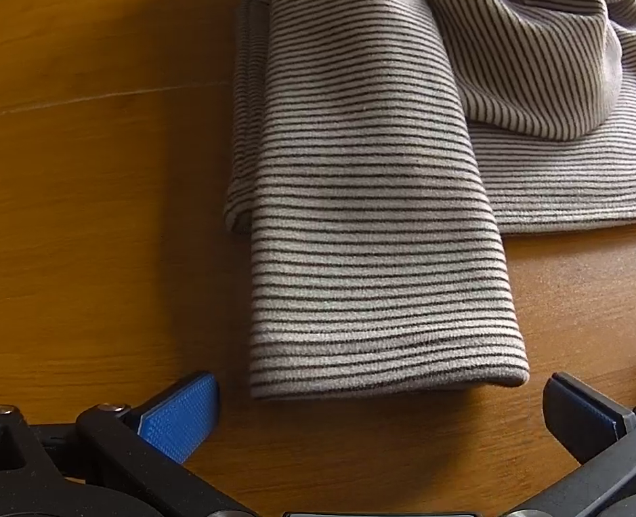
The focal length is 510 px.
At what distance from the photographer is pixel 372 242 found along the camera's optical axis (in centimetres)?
16.8

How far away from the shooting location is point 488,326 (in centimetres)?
15.5

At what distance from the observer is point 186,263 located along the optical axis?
7.42 inches

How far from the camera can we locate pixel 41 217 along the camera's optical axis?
197 millimetres

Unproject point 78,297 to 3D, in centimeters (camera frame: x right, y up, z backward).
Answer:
(-9.1, -1.5, -17.8)

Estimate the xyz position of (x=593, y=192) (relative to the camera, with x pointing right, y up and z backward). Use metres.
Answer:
(0.131, 0.032, -0.216)

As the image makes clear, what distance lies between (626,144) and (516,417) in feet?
0.57

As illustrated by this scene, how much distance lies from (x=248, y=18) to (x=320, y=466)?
0.23 m

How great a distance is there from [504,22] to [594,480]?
0.692ft

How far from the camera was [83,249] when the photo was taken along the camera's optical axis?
0.623 ft

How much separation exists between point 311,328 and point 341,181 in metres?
0.05

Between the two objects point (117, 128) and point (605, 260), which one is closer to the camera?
point (605, 260)

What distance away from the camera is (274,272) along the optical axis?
0.523 ft

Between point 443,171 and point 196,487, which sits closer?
point 196,487

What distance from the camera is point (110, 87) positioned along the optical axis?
0.25 meters

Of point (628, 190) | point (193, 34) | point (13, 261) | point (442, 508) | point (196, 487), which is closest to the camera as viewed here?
point (196, 487)

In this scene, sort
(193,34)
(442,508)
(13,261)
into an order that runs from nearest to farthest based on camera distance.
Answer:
(442,508) < (13,261) < (193,34)

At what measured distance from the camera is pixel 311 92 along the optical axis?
19.3 cm

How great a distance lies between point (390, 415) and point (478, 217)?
75 millimetres

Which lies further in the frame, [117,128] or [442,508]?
[117,128]

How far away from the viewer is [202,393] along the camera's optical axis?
5.12 inches

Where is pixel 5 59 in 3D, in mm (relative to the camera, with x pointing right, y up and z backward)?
(-206, 125, -265)

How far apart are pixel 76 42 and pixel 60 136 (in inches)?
3.64
